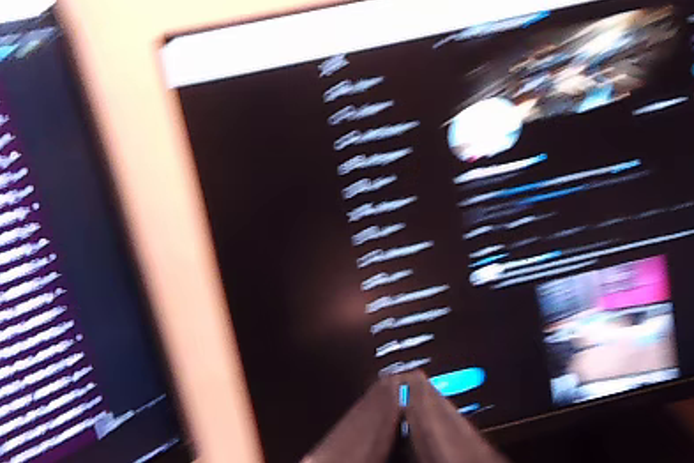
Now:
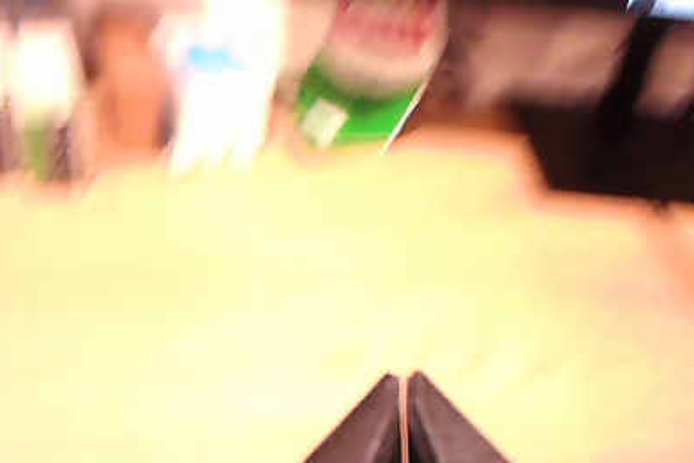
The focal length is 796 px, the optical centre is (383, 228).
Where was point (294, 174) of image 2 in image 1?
out of view
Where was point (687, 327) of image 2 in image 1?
out of view
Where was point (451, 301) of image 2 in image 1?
out of view
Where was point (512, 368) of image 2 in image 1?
out of view
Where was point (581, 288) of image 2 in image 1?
out of view
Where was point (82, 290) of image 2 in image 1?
out of view
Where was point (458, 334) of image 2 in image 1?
out of view
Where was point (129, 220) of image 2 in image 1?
out of view
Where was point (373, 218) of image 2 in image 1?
out of view
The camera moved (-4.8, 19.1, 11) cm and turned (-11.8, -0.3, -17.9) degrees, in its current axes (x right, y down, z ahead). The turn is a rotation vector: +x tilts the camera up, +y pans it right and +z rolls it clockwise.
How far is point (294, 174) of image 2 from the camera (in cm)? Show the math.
Match in image 1: out of view, so can't triangulate
Depth ≈ 47.3 cm
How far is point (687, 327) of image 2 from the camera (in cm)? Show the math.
Match in image 1: out of view, so can't triangulate
Depth ≈ 39.4 cm
